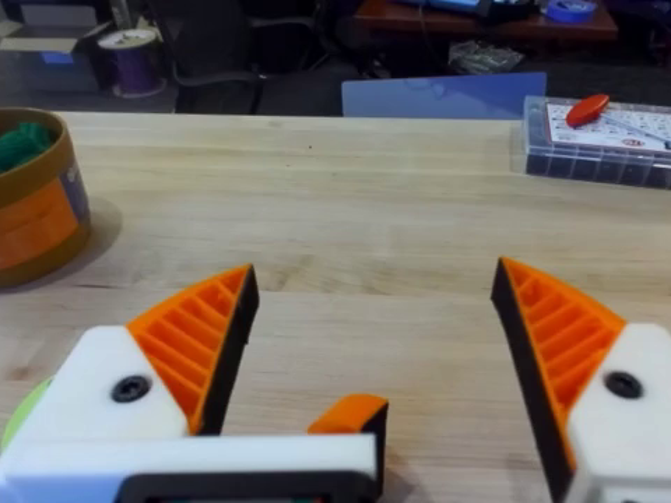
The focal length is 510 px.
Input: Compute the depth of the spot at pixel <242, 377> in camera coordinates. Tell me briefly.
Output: Close to 0.34 m.
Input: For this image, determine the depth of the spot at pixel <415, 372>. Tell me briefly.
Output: Approximately 0.34 m.
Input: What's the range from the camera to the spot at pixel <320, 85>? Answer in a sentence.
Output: It's about 1.63 m away.
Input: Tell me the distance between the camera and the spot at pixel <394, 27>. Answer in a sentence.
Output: I'd say 1.34 m.
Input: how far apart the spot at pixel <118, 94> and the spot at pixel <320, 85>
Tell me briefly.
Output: Approximately 1.81 m.
